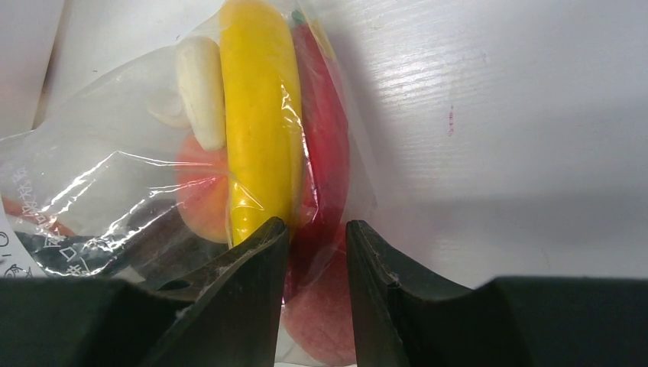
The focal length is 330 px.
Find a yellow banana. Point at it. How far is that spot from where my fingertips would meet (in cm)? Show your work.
Where the fingertips would meet: pixel (315, 222), depth ≈ 14.9 cm
Yellow banana: pixel (260, 115), depth ≈ 13.9 cm
Ahead = object depth - fingertip depth = 13.9 - 14.9 = -1.0 cm
Right of the fingertips ≈ -2.3 cm
Down from the fingertips ≈ -4.6 cm
Straight-line distance = sqrt(ahead^2 + right^2 + down^2) = sqrt((-1.0)^2 + (-2.3)^2 + (-4.6)^2) = 5.2 cm
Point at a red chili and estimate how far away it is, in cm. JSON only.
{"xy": [325, 130], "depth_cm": 14.7}
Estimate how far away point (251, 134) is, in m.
0.14
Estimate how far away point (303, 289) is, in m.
0.15
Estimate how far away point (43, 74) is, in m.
0.32
